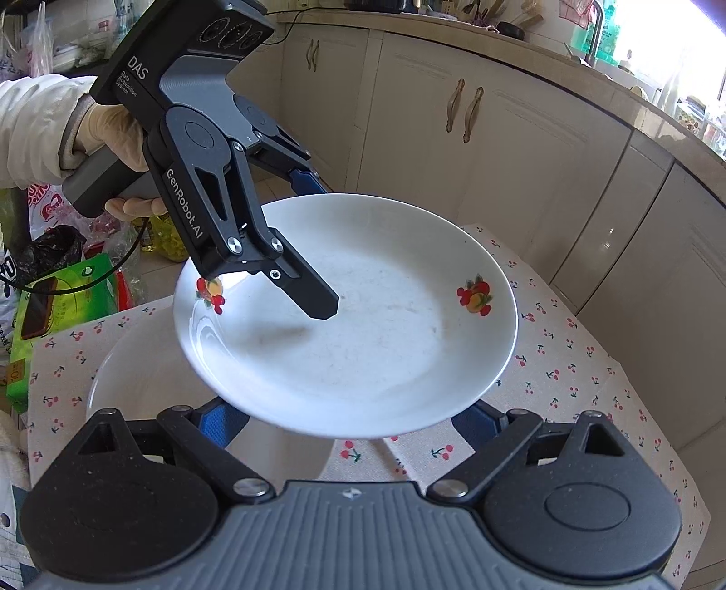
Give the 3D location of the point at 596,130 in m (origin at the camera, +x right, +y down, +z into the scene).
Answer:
(0.414, -0.307, 0.400)

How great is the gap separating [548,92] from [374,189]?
0.681m

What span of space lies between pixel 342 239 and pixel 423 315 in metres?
0.071

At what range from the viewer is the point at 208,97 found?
146 mm

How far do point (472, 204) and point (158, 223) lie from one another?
0.985 m

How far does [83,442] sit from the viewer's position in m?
0.060

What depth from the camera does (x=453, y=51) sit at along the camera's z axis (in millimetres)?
576

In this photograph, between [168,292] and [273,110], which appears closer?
[168,292]

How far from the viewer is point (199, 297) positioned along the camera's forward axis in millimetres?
139

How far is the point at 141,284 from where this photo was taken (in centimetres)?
90.3

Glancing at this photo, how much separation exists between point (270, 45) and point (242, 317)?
1.704m

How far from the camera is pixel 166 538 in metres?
0.039

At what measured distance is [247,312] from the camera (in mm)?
158

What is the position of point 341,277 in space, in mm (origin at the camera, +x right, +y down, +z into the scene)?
(-6, -19, 187)

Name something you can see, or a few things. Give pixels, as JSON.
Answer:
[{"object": "green box", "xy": [59, 304]}]

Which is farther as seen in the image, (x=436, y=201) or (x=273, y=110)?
(x=273, y=110)

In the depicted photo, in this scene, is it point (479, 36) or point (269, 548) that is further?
point (479, 36)

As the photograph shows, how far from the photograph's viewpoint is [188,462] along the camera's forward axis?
66mm
